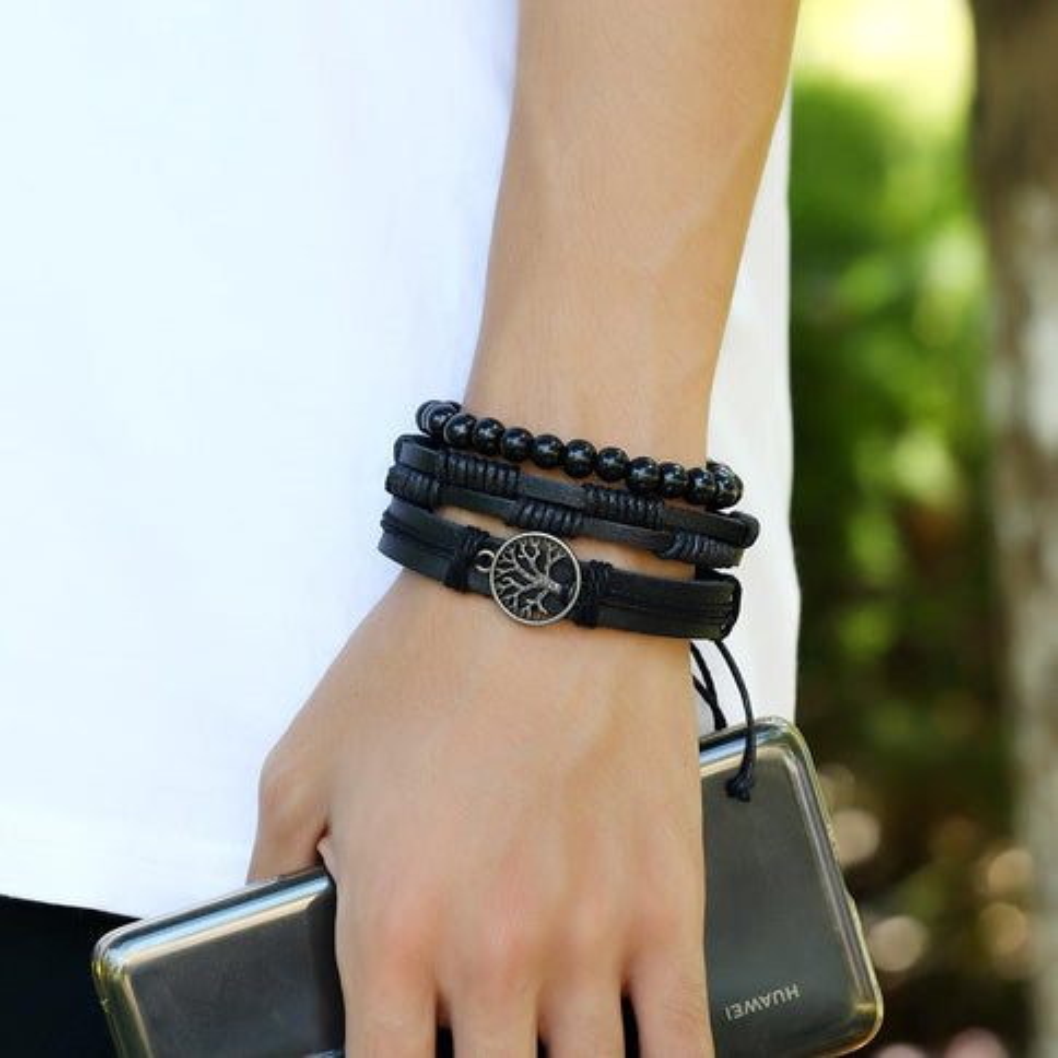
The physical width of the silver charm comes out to two centimetres.
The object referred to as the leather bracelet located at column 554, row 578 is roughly seven centimetres long.
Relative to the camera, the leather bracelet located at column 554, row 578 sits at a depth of fifty-one centimetres.
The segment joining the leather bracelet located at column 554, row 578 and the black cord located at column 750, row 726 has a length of seven centimetres.
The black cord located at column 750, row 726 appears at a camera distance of fifty-six centimetres.
